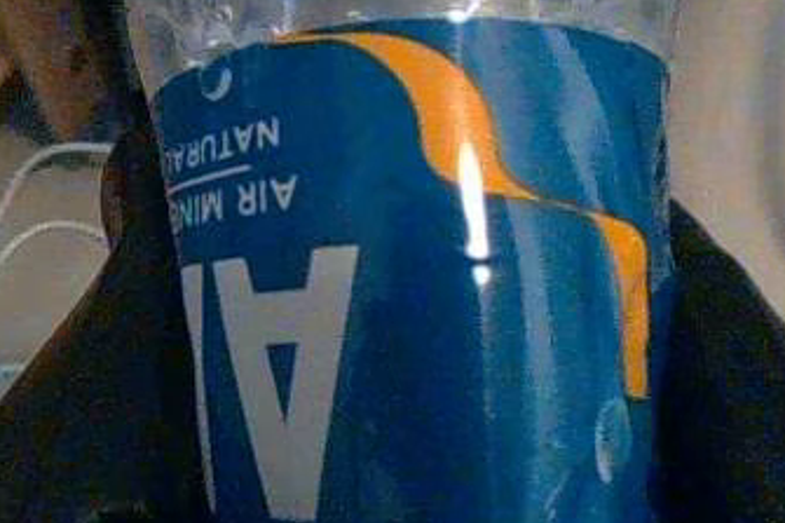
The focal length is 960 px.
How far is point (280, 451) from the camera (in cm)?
5.8
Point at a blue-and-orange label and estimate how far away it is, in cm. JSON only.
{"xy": [420, 205], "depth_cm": 5.7}
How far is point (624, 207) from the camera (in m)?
0.062
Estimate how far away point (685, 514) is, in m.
0.063
